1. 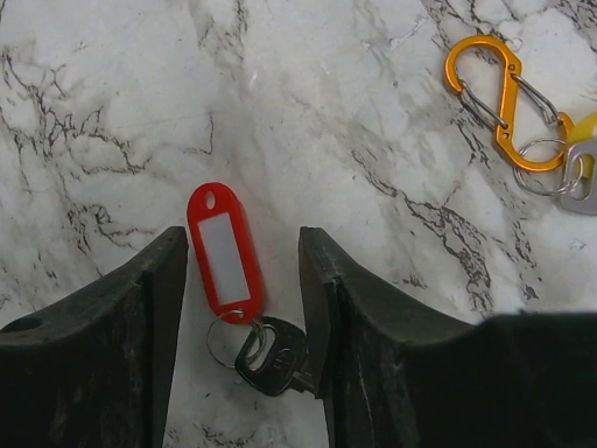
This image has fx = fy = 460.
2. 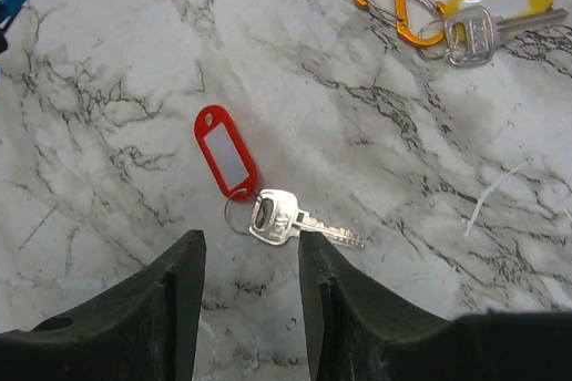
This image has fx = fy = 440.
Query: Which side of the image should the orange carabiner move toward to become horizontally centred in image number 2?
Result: left
